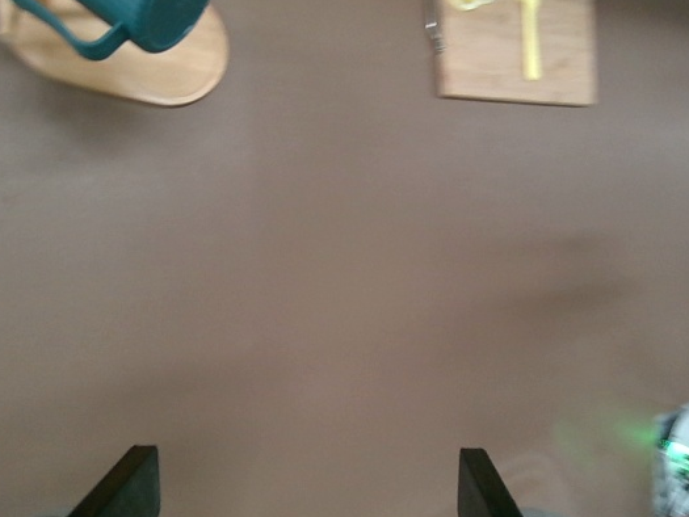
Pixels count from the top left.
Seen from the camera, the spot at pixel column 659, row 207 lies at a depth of 102 centimeters.
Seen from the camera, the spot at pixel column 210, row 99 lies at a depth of 59 centimeters.
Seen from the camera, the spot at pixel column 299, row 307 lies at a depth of 65 centimeters.
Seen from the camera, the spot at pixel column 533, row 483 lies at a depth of 87 centimeters.
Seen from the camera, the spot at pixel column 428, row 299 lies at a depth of 75 centimeters.
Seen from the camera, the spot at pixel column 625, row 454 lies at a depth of 100 centimeters.
